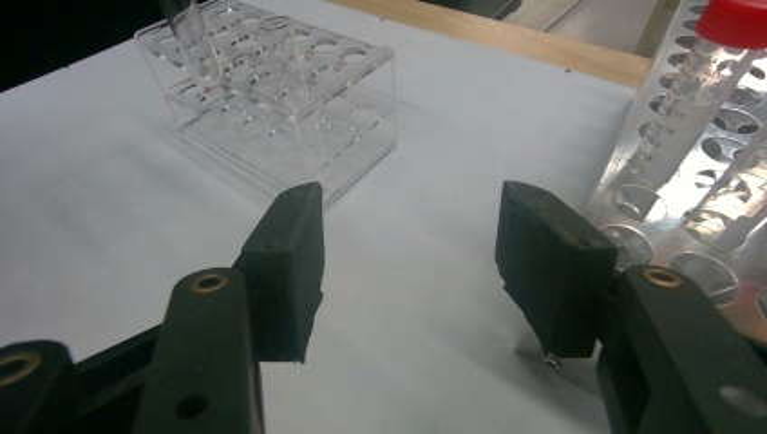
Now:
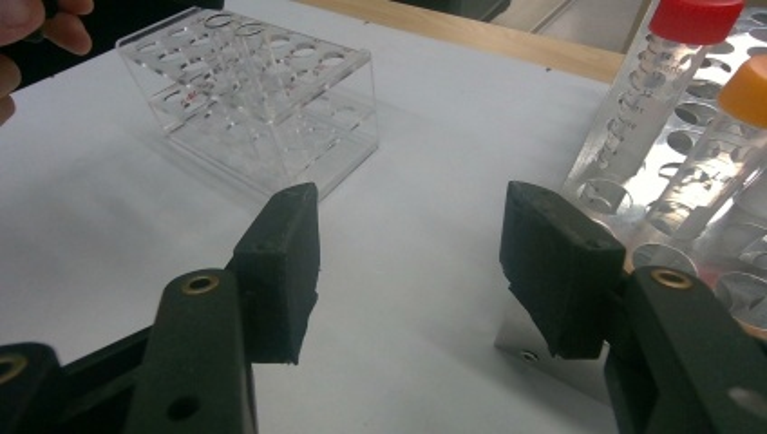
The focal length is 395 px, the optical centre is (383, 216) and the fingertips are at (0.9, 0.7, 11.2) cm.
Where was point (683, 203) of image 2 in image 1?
[721, 212]
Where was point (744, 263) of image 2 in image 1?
out of view
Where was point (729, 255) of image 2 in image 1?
out of view
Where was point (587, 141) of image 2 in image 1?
[618, 146]
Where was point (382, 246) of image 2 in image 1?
[398, 247]
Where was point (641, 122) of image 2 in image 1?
[680, 127]
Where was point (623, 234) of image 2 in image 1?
[658, 242]
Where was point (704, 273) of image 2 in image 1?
[745, 286]
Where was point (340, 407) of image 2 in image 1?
[353, 409]
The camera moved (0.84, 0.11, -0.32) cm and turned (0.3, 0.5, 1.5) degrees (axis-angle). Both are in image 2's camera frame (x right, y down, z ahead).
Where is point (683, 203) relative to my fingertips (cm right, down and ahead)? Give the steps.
Match in image 1: (721, 212)
Lens distortion: small
Corrected for the turn = (721, 212) rotated by (-0.3, -0.5, -1.5) degrees = (715, 205)
Disparity in x = 715 - 683 = 32 px
Pixels from centre = 715 - 383 = 332 px
Depth = (focal length * move right - pixels from centre * move ahead) / disparity = (395 * 0.84 - 332 * (-0.32)) / 32 = (331.8 - (-106.24)) / 32 = 438.04 / 32 = 13.7 cm
Right of the camera ~ 10.6 cm
Down from the camera ~ -0.5 cm
Offset = (right, down, depth) - fingertips = (10.6, -0.5, 13.7) - (0.9, 0.7, 11.2) = (9.7, -1.2, 2.5) cm
Between the fingers? no
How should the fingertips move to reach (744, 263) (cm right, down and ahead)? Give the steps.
Match in image 1: out of view, so can't triangulate
Depth by eye ~ 12.5 cm
Right of the camera ~ 11.6 cm
Down from the camera ~ 1.5 cm
Offset = (right, down, depth) - fingertips = (11.6, 1.5, 12.5) - (0.9, 0.7, 11.2) = (10.7, 0.8, 1.3) cm
Between the fingers? no
